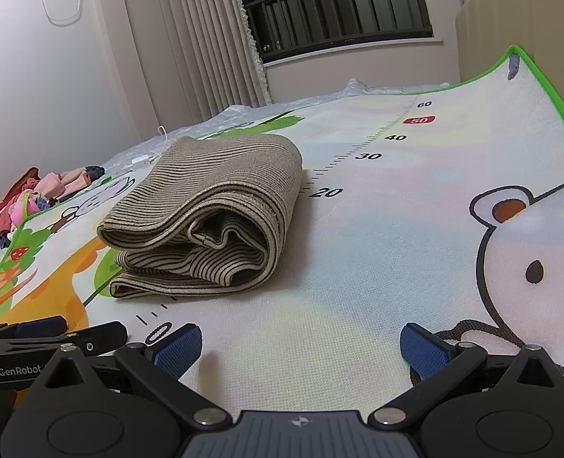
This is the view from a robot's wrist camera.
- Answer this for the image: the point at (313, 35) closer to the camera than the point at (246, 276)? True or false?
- False.
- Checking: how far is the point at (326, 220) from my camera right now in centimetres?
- 24.8 cm.
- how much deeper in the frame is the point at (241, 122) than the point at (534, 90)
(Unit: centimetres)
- 71.6 cm.
